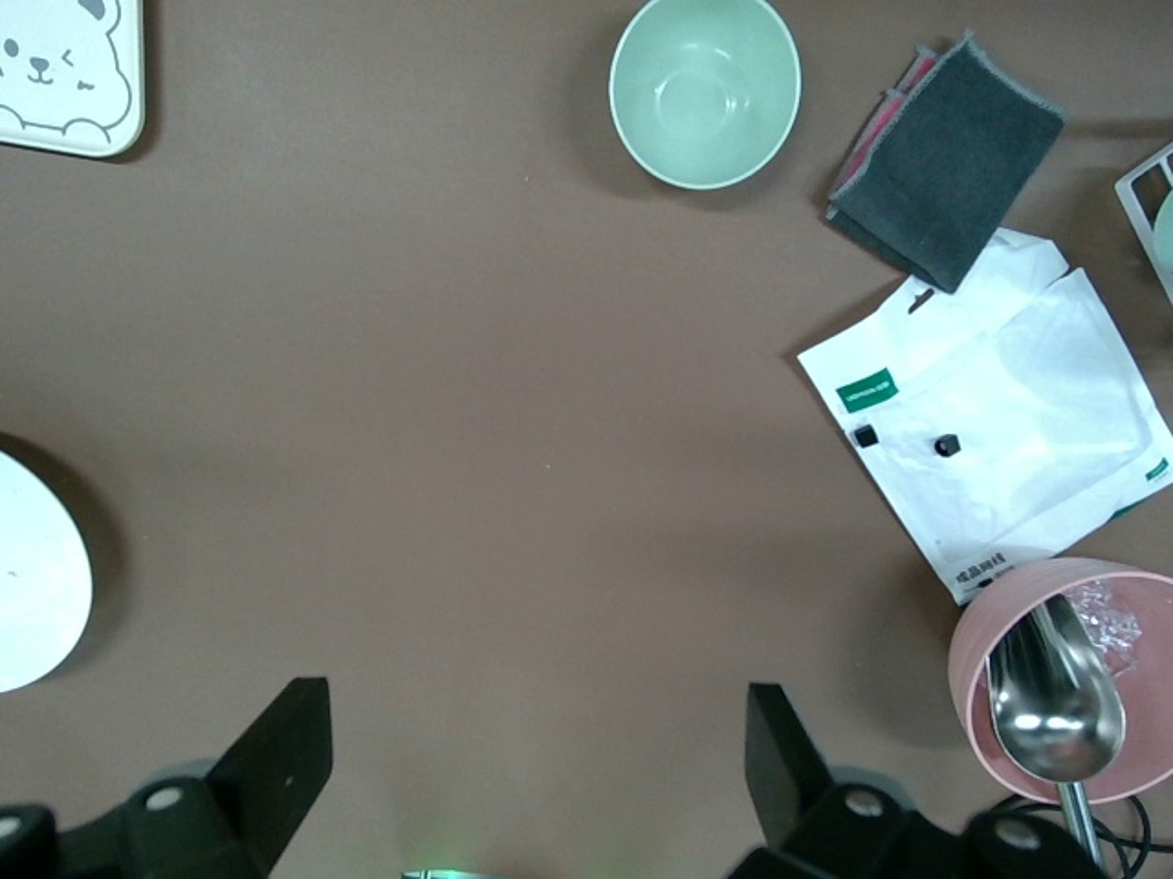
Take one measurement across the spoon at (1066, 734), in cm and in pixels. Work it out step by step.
True span ~ 9.0 cm
Opposite edges: (1018, 763), (1121, 703)
Span in pixels = sqrt((1121 - 1018)**2 + (763 - 703)**2) = 119 px
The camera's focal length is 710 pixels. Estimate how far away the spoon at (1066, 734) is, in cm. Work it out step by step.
Distance from the camera = focal length * true span / span in pixels = 710 * 9.0 / 119 = 53.7 cm
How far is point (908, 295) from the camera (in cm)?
52.0
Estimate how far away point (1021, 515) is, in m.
0.568
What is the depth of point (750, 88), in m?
0.468
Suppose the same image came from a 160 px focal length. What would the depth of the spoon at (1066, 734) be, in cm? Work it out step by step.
Distance from the camera = focal length * true span / span in pixels = 160 * 9.0 / 119 = 12.1 cm
